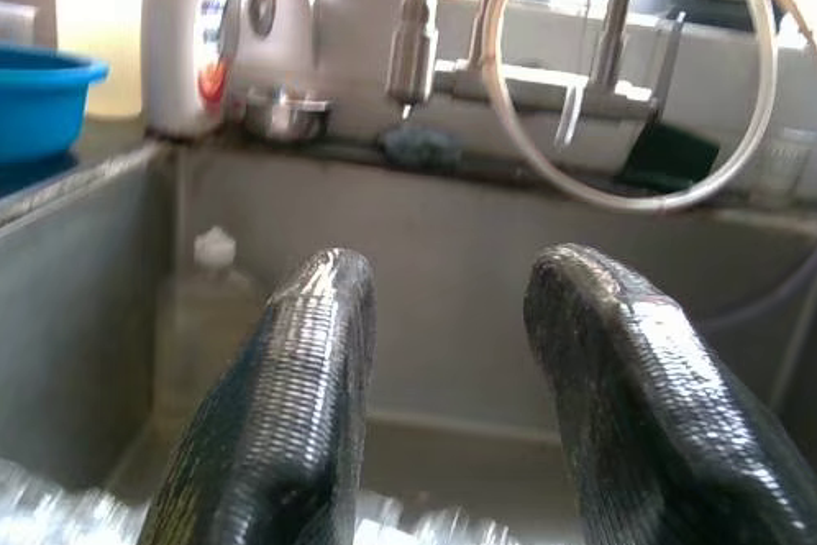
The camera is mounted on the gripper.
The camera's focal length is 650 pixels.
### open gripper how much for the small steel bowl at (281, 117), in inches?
2.5 inches.

